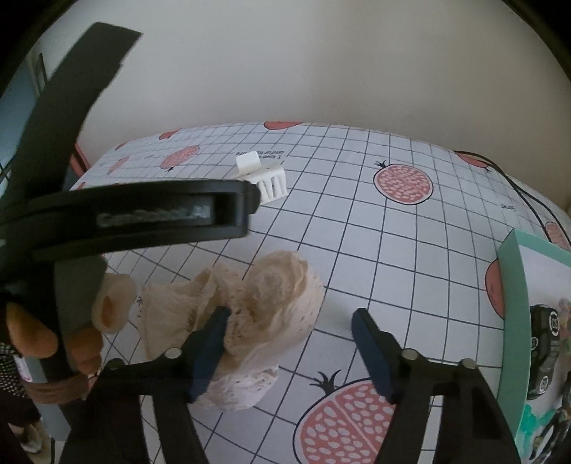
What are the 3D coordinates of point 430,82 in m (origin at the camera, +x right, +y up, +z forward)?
(0.218, 0.246, 0.213)

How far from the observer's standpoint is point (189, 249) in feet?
0.64

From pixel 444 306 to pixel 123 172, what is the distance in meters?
0.57

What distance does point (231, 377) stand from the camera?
0.288ft

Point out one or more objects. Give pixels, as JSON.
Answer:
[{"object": "black toy car", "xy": [542, 353]}, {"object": "scrunchie", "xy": [257, 321]}]

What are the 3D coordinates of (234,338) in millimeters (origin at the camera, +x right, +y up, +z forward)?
(-26, -46, 96)

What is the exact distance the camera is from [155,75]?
351 millimetres

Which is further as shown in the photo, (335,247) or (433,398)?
(335,247)

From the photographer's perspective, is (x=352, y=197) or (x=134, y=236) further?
(x=352, y=197)

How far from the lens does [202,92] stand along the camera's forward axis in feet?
1.23

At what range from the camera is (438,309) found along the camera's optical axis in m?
0.13

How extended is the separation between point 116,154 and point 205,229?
0.70 metres

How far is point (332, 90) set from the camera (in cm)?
30.0

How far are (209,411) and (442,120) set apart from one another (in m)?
0.46

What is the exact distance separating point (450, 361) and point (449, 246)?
0.329 ft

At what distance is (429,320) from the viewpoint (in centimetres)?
12.4

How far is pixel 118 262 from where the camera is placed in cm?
20.1

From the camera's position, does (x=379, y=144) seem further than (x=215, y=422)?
Yes
